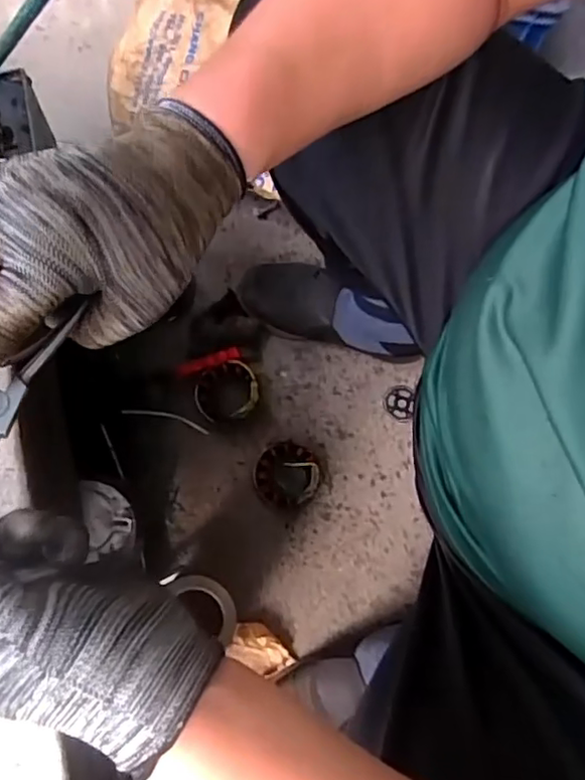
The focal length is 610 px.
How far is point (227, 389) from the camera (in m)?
0.798
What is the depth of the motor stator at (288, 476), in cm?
79.5
